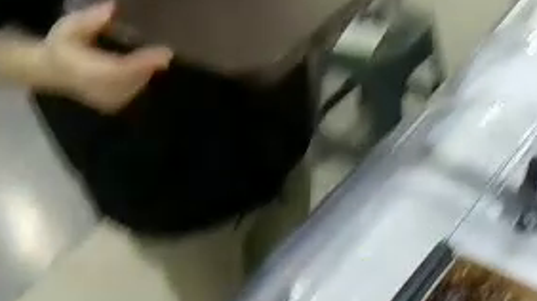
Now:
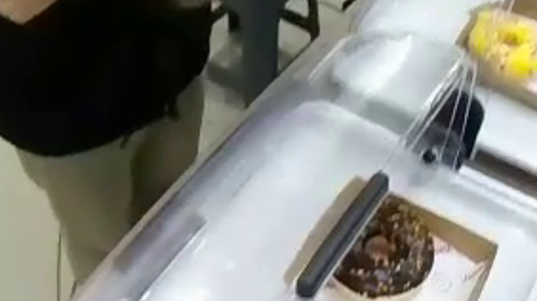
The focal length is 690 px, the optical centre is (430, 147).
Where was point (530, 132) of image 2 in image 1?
out of view
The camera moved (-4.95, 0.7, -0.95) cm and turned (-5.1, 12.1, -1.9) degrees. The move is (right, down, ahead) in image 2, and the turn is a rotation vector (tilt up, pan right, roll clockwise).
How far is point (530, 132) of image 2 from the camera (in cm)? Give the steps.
Match in image 1: out of view, so can't triangulate
Estimated depth ≈ 71.7 cm
